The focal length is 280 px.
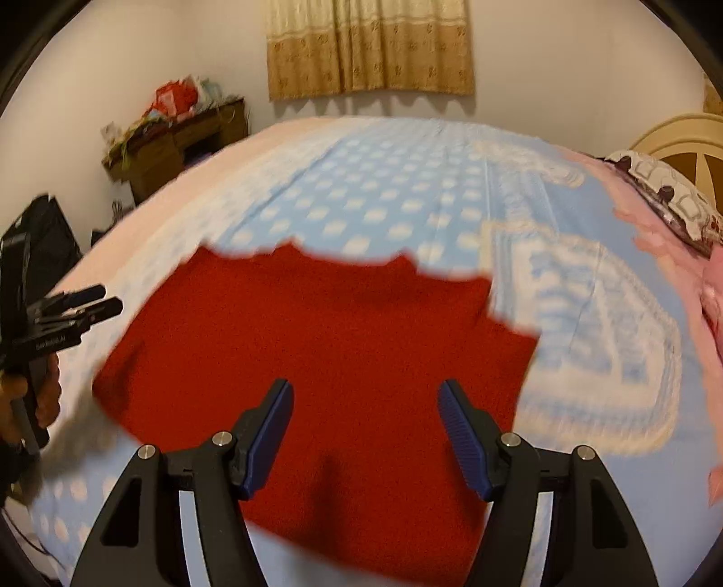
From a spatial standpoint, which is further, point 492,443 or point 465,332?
point 465,332

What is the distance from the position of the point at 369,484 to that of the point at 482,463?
10.2 cm

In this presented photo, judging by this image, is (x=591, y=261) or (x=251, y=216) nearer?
(x=591, y=261)

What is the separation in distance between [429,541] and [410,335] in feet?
0.51

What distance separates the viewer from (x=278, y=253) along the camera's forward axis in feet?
1.03

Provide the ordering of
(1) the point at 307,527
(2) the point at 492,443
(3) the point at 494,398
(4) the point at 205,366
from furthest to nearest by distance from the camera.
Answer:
(4) the point at 205,366
(3) the point at 494,398
(1) the point at 307,527
(2) the point at 492,443

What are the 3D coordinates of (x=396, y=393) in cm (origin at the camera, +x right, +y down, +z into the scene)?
(2.2, 5.8, 18.6)

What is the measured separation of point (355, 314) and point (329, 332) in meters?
0.03

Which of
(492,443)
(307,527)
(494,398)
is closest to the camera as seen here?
(492,443)

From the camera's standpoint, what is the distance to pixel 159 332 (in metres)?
0.24

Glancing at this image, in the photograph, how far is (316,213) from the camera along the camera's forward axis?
38.6 cm

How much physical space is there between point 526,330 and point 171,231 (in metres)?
0.58

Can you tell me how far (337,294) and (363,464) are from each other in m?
0.16

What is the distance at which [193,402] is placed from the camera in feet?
0.61

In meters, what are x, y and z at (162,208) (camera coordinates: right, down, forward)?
(-0.494, -0.248, 0.510)

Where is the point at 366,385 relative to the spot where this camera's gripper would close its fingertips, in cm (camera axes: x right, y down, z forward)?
(0.0, 1.8, 6.3)

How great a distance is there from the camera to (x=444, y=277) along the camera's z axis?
0.26 metres

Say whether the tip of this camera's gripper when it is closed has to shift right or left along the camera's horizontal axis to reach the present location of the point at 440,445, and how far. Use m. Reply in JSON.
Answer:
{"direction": "right", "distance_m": 0.046}

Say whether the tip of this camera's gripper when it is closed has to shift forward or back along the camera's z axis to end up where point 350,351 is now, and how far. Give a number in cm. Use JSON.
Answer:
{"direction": "forward", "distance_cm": 8.6}

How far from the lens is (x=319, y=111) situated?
1.71 meters

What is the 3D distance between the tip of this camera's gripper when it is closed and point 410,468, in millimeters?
67

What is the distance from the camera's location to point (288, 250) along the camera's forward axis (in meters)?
0.31

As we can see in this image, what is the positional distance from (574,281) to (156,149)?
2.05 meters

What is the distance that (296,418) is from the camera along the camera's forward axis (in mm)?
176

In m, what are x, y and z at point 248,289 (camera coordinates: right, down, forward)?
(-0.126, -0.022, 0.281)

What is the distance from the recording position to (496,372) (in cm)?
18.1

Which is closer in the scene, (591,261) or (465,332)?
(465,332)
